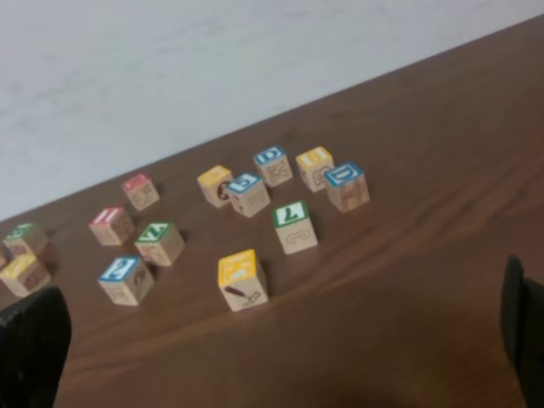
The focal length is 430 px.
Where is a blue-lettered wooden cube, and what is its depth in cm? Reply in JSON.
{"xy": [348, 194], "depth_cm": 39.1}
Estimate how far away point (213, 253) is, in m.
0.41
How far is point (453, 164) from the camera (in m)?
0.41
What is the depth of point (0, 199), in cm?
60.2
